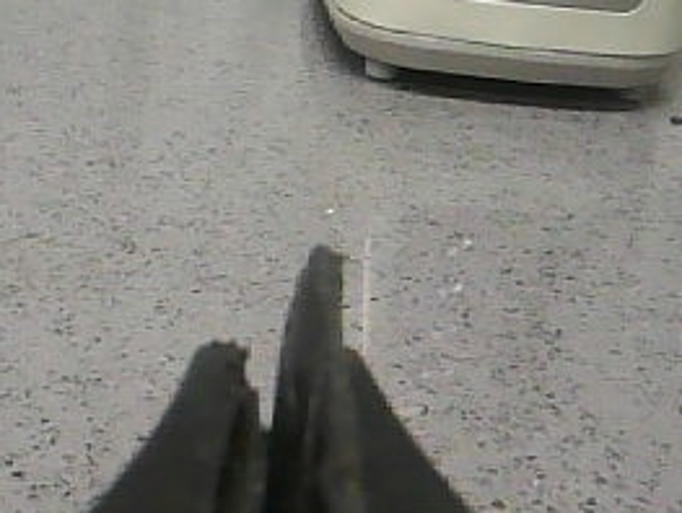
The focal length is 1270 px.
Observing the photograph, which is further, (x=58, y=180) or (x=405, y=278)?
(x=58, y=180)

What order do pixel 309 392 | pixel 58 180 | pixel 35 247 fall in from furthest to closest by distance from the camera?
pixel 58 180
pixel 35 247
pixel 309 392

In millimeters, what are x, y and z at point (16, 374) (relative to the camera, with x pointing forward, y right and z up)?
(296, -75, -27)

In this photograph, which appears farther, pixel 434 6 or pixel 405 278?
pixel 434 6

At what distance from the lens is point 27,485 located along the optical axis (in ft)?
0.85

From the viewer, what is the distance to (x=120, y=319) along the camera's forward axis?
325 millimetres

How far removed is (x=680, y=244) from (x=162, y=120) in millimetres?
184

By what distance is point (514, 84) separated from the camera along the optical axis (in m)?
0.55

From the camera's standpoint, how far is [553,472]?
0.29 m

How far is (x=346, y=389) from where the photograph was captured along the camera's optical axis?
11.0 centimetres

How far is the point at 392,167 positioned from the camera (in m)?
0.44

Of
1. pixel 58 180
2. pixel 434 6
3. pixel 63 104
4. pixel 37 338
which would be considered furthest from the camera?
pixel 434 6

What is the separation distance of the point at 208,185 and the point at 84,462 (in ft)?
0.51

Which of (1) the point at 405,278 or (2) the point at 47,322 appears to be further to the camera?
(1) the point at 405,278

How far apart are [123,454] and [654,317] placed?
0.16 metres

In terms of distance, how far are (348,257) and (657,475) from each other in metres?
0.12

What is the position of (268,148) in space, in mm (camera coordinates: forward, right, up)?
(445, -26, 38)

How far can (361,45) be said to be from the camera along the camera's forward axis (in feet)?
1.69

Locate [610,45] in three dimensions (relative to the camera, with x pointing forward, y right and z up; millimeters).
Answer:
(506, 107, 84)

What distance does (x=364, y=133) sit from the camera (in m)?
0.47

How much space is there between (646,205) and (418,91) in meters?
0.12

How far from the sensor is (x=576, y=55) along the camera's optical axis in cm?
50.7

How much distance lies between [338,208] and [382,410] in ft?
0.97
